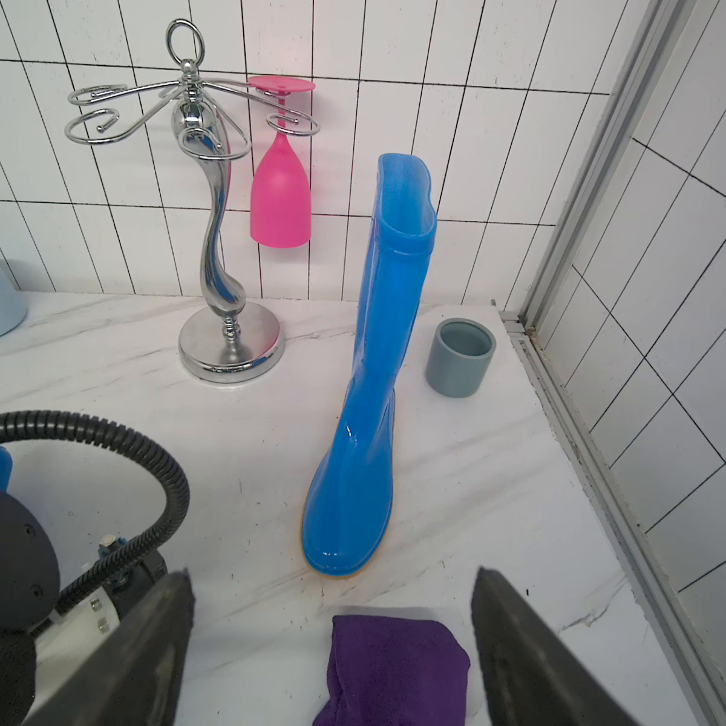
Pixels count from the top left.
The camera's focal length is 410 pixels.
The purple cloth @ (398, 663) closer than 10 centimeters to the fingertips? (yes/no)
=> no
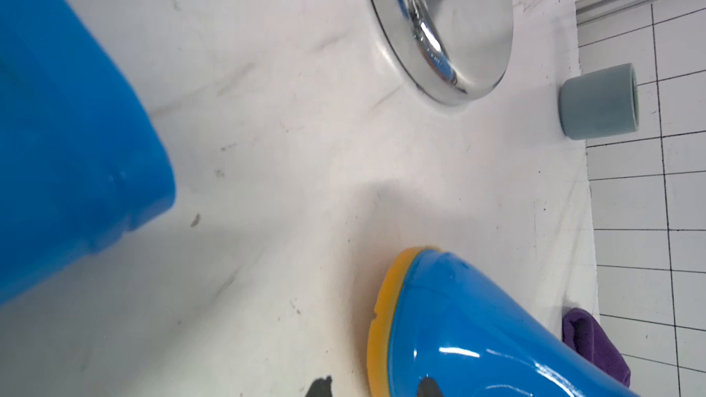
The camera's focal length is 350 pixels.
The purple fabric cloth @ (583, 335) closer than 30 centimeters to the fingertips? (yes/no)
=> no
